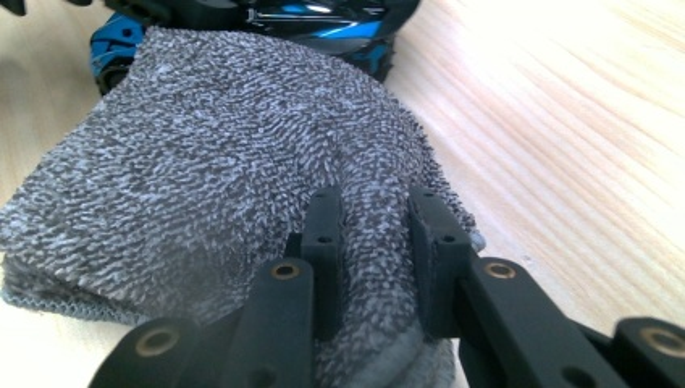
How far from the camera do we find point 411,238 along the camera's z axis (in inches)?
3.17

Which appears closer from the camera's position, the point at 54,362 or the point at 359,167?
the point at 359,167

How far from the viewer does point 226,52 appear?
0.351 feet

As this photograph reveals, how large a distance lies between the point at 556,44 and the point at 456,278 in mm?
147

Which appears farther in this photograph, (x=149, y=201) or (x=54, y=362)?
(x=54, y=362)

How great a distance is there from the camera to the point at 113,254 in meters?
0.08

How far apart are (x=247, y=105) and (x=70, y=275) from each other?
2.26 inches

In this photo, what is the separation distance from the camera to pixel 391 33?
132 mm

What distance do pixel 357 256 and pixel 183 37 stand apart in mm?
87

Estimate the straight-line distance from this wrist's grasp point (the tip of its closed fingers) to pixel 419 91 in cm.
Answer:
7.2

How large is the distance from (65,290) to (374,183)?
7.7cm

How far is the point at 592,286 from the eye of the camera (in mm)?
115

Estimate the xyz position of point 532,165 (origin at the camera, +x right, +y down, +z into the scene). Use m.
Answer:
(0.074, -0.011, 0.135)

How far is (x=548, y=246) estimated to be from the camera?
0.12 m

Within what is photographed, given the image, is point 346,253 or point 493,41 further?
point 493,41

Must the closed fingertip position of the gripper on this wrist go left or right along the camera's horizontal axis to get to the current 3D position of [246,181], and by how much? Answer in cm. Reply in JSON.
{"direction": "left", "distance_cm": 3.2}

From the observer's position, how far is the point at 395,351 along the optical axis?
0.07m

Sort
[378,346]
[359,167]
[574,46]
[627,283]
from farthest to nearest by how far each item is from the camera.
[574,46], [627,283], [359,167], [378,346]

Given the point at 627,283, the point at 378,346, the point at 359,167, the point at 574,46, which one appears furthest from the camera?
the point at 574,46

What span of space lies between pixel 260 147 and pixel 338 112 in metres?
0.02

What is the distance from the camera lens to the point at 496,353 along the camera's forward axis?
0.05m

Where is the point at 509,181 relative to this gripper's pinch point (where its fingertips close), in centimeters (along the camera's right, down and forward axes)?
(5.5, -1.1, 2.1)

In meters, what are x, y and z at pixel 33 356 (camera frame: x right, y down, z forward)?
(-0.106, 0.056, 0.120)

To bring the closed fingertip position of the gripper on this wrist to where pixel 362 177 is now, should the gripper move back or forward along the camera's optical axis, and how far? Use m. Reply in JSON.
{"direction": "back", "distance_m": 0.025}

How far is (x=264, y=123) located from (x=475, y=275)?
6.4 cm

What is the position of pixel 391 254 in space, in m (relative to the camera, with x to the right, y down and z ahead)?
(0.011, 0.013, 0.076)

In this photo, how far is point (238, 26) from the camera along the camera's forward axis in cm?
13.8
